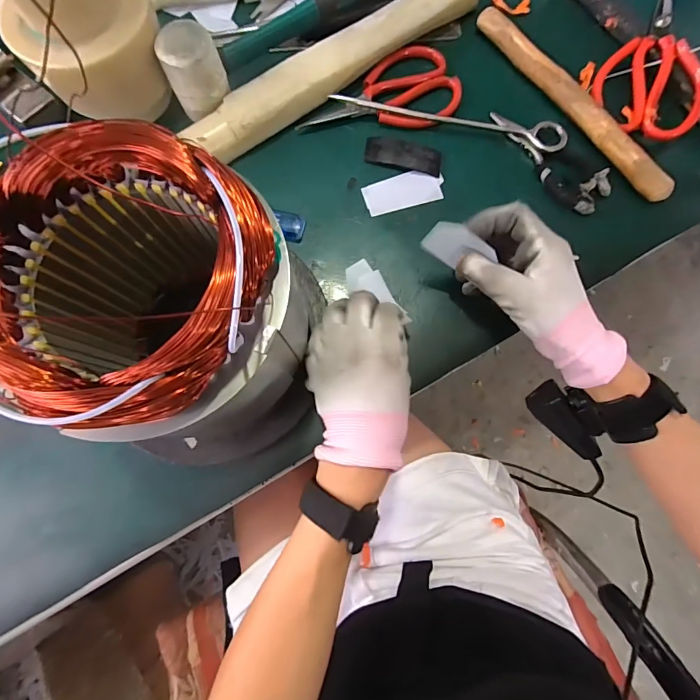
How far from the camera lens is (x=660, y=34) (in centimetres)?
37.0

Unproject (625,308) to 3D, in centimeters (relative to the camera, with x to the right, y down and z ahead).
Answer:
(75.5, -11.5, 110.4)

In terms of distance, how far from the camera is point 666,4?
37.0 centimetres

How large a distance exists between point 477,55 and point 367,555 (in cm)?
53.9

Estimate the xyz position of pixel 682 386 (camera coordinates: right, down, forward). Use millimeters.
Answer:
(930, 101, 1135)

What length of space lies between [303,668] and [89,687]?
1.740 feet

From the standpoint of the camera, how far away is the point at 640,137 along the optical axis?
0.377 m

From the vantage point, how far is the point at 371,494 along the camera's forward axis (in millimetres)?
284

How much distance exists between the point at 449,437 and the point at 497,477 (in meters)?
0.555

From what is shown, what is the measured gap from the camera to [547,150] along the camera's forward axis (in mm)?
374

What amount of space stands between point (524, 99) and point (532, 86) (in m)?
0.016

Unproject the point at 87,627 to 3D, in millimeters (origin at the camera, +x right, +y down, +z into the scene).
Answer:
(-405, 427, 641)

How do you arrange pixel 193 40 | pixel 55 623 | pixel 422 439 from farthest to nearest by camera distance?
1. pixel 55 623
2. pixel 422 439
3. pixel 193 40

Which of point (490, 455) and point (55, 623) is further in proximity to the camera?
point (490, 455)

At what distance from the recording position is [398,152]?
375 millimetres

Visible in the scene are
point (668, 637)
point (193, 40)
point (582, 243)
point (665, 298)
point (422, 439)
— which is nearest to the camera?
point (193, 40)

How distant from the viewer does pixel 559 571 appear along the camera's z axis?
0.526m

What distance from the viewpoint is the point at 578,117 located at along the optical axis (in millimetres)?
367

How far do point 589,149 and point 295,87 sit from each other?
10.87 inches

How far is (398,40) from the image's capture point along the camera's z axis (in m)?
0.375

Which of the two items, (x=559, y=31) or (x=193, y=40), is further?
(x=559, y=31)

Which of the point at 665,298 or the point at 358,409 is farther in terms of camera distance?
the point at 665,298

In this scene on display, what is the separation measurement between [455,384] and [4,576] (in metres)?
0.959
